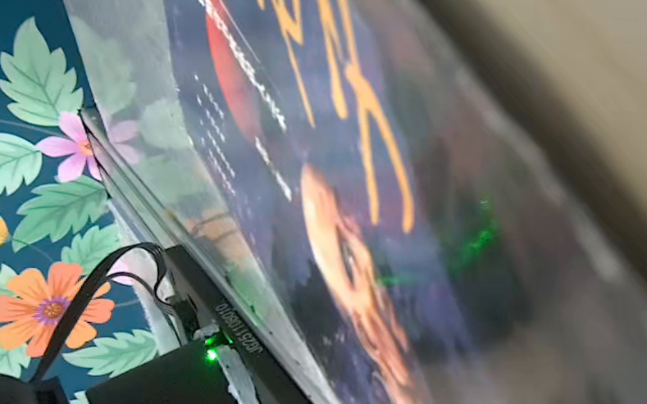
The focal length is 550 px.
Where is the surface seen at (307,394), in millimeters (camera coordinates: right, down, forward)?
(-5, 80, 260)

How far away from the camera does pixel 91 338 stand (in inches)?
25.35

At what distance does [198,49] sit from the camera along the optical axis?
18.3cm

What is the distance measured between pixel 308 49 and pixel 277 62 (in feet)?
0.073

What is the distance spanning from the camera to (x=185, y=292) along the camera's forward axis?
369 millimetres

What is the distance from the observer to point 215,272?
335mm

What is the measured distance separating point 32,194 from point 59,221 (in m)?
0.031

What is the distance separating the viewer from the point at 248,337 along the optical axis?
0.300 meters

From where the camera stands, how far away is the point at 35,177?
573mm

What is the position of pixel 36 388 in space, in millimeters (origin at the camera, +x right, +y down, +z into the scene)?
(-120, 80, 306)

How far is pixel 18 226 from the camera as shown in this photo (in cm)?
58.3

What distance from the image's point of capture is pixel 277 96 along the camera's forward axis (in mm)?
129

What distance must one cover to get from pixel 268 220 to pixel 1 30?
42.0 cm

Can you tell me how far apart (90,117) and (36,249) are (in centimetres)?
12.7

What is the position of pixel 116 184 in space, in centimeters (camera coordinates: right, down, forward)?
(-15.6, -1.3, 53.9)

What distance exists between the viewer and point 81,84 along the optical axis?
1.822 ft

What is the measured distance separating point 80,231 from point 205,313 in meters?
0.301

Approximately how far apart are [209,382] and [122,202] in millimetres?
265
